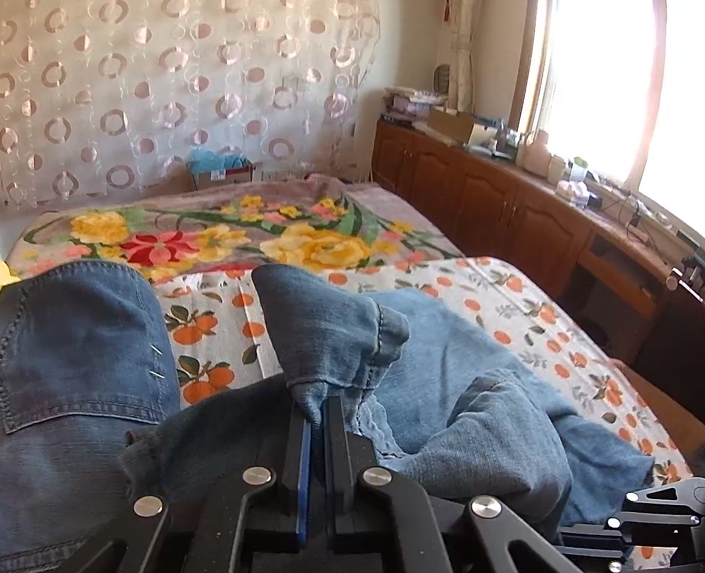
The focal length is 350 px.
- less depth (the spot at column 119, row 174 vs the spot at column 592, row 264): spot at column 592, row 264
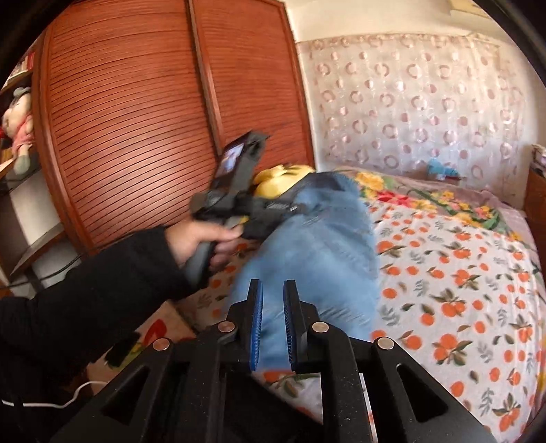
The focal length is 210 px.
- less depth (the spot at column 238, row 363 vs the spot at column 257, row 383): spot at column 238, row 363
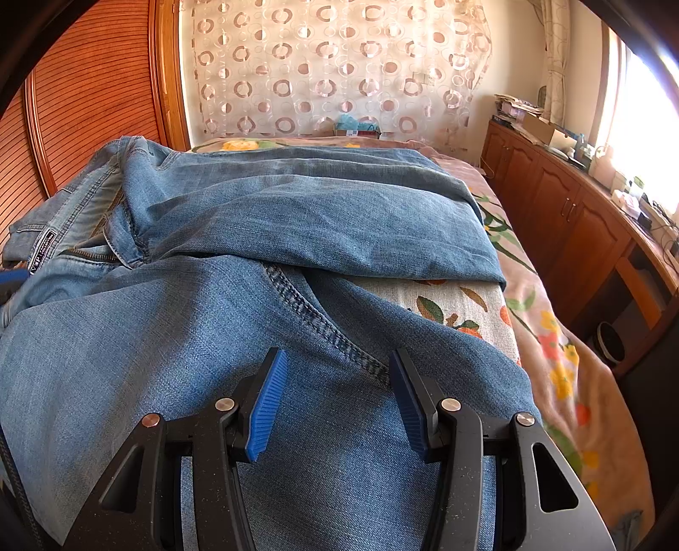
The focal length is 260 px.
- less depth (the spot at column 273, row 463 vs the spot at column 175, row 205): spot at column 273, row 463
